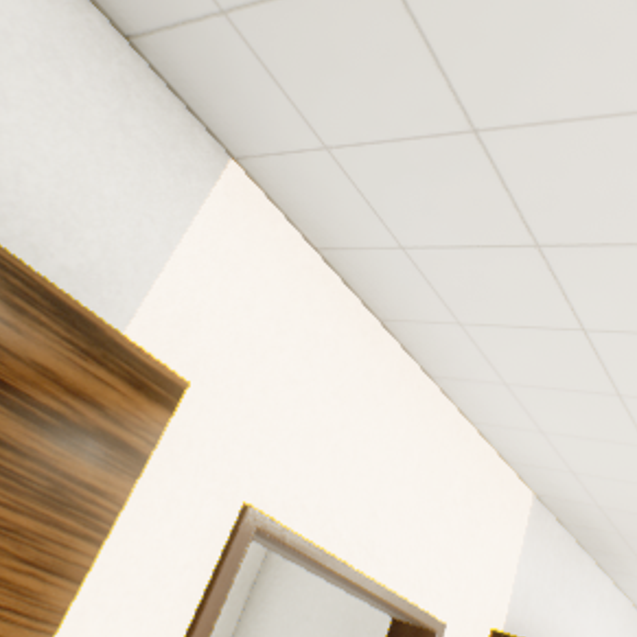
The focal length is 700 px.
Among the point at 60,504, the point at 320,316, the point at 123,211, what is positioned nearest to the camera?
the point at 60,504

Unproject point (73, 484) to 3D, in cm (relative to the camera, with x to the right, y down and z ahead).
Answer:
(-47, 31, 152)

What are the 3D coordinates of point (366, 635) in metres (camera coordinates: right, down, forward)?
(0.67, 3.82, 9.28)

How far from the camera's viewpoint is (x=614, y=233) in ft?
6.14

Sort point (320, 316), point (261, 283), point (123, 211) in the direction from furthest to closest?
point (320, 316)
point (261, 283)
point (123, 211)

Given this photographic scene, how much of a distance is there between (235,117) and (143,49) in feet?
1.03

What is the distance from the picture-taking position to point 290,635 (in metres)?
9.89

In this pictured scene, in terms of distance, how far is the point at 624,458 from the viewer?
3.28m

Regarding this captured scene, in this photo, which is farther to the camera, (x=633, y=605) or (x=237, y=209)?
(x=633, y=605)

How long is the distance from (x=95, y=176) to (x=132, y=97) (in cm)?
26

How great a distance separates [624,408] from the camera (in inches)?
111

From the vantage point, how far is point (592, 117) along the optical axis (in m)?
1.53

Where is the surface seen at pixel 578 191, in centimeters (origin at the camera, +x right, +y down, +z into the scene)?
(70, -34, 178)

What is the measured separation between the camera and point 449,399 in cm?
348

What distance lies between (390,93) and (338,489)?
166 centimetres

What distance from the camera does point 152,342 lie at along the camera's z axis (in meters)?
2.15

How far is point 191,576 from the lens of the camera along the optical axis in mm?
2332

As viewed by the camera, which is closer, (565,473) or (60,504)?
(60,504)

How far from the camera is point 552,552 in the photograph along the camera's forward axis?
4571 mm

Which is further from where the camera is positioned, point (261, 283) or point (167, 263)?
point (261, 283)

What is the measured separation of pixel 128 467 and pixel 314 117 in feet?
3.34

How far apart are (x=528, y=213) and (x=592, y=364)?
91cm

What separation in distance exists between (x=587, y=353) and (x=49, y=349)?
6.11ft
